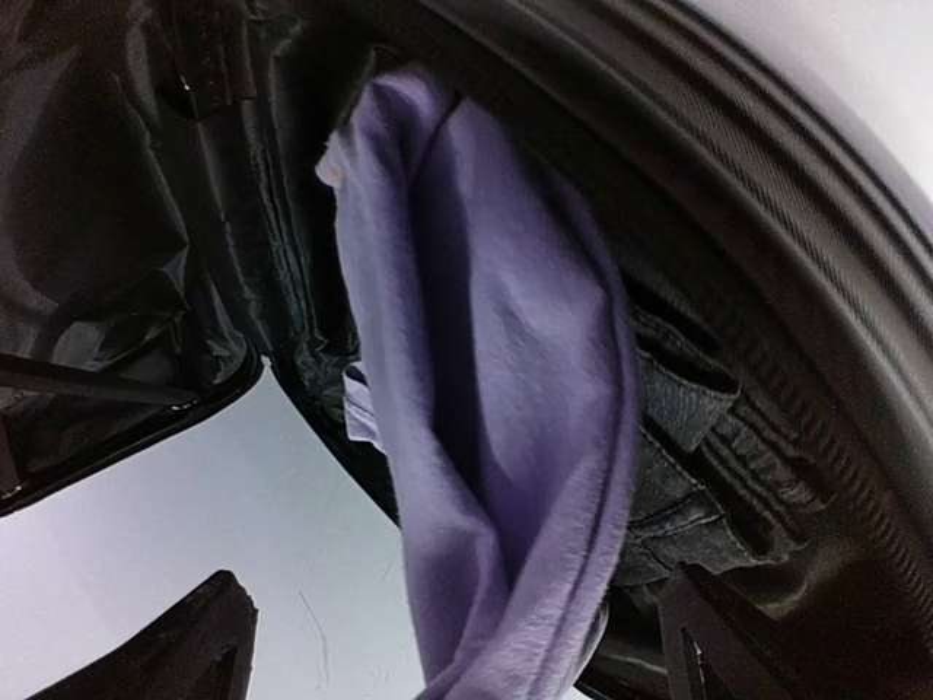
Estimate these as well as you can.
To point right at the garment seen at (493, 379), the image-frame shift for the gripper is up.
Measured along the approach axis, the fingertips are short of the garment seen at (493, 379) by 1.4 inches.
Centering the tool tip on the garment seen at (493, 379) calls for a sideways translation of 0.3 inches to the right.
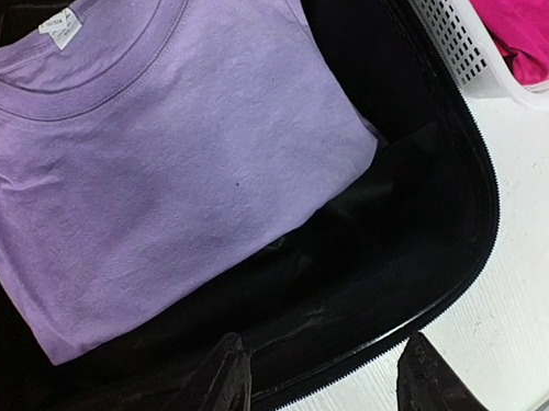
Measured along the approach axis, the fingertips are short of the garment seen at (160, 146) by 5.5 inches.
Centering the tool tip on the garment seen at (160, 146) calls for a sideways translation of 4.1 inches to the left.
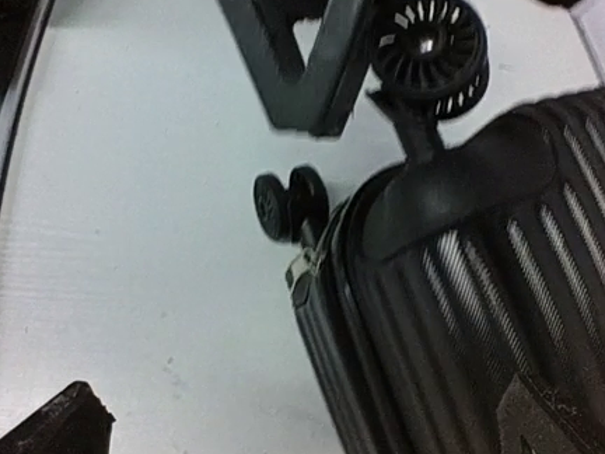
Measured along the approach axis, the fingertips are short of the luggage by 3.1 inches.
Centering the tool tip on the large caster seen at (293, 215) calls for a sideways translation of 0.3 inches to the left.
